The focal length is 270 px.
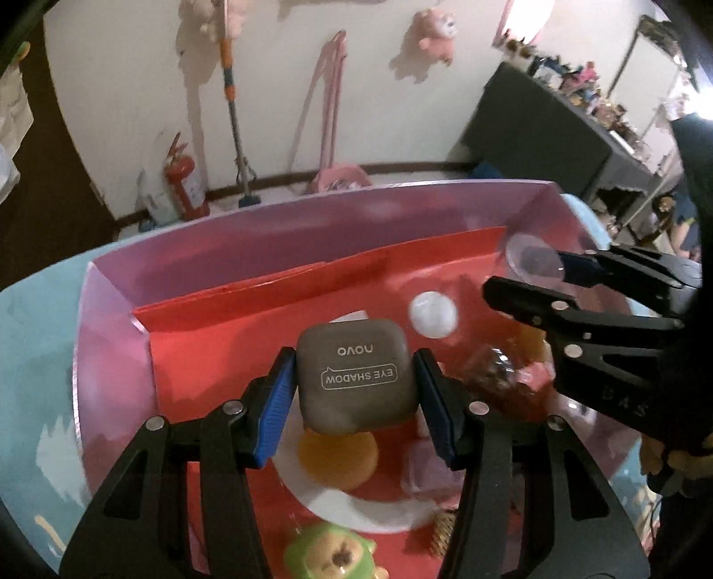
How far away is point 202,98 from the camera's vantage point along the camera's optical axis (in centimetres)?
69.3

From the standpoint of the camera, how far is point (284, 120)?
907 mm

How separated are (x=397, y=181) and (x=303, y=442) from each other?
1380 mm

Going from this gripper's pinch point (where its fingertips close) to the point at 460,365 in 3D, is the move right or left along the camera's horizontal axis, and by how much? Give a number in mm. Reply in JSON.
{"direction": "right", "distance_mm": 66}

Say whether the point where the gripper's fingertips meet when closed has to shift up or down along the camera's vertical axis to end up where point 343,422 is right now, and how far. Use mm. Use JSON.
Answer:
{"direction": "down", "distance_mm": 18}

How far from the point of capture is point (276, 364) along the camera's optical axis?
103 millimetres

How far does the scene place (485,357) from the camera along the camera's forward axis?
0.138 meters

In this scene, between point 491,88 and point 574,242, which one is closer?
point 574,242

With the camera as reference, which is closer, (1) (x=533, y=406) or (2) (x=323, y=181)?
(1) (x=533, y=406)

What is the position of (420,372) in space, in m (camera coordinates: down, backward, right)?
(0.035, -0.103, 0.026)

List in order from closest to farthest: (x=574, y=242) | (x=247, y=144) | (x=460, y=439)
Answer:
1. (x=460, y=439)
2. (x=574, y=242)
3. (x=247, y=144)

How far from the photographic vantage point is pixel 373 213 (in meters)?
0.140

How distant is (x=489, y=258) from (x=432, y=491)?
16.7cm

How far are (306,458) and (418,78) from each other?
1253 millimetres

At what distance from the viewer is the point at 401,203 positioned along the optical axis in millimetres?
141

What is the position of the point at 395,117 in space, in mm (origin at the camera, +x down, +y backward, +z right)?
(-740, -1053, 186)

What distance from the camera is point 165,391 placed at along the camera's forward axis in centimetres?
12.2

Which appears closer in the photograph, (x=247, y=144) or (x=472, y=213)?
(x=472, y=213)

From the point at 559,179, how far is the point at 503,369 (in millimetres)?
1098

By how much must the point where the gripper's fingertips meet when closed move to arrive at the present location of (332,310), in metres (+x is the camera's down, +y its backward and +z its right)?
(-0.019, -0.032, -0.013)

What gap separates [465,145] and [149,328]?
5.304 ft

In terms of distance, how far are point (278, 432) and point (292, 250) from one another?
90 millimetres

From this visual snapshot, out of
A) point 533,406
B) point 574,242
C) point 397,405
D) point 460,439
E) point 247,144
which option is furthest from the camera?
point 247,144

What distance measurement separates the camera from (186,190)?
880mm

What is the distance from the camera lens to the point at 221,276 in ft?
0.442

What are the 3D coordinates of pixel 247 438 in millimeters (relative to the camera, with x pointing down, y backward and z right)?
(44, -66, -31)

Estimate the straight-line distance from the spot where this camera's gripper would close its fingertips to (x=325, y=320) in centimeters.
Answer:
3.6
